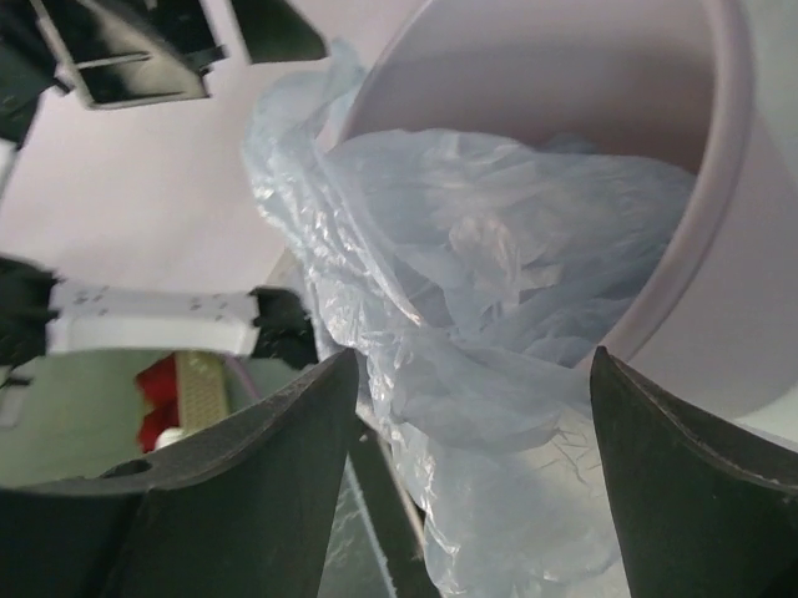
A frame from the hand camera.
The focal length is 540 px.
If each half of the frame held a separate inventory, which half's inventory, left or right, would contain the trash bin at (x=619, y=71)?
Right

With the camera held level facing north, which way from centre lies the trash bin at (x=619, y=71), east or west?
East

